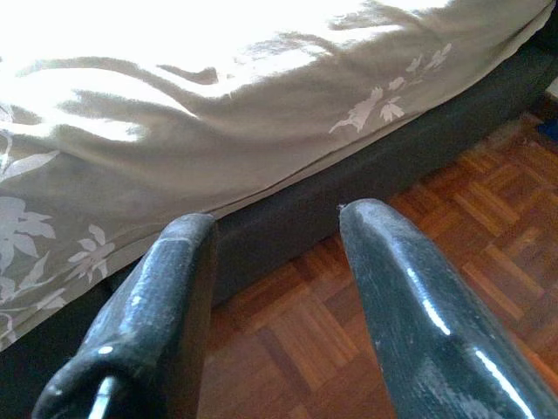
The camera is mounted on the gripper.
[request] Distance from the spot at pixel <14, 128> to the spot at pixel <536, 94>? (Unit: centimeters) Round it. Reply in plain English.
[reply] As the crow flies, the spot at pixel <536, 94> to the spot at pixel <14, 128> is 112 cm.
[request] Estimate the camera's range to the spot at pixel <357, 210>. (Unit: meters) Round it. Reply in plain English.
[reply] The spot at pixel <357, 210> lies at roughly 0.09 m from the camera.
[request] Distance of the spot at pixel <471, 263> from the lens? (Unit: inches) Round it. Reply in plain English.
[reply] The spot at pixel <471, 263> lies at roughly 30 in from the camera.
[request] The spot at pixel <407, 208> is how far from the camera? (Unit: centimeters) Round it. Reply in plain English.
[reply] Measured from the camera, the spot at pixel <407, 208> is 80 cm away.
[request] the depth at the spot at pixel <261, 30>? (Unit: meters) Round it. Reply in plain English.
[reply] From where the picture was taken, the spot at pixel <261, 30> is about 0.33 m away.
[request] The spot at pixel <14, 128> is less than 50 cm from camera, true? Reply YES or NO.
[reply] YES
